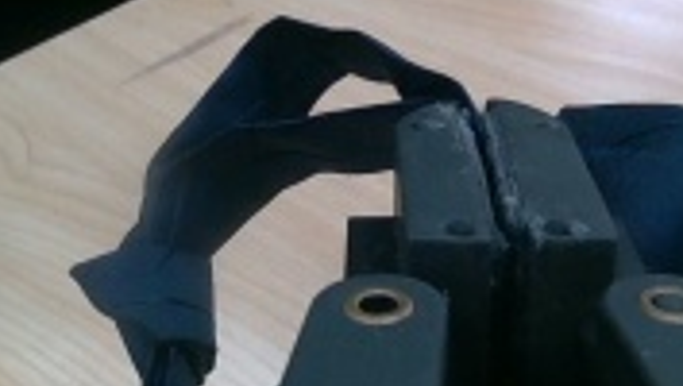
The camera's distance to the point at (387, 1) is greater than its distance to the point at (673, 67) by 7.2 cm.
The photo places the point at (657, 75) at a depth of 41.2 cm.
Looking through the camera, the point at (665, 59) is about 42.4 cm away.
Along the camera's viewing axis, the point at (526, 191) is 8.5 cm out.
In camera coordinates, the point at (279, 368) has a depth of 29.5 cm.
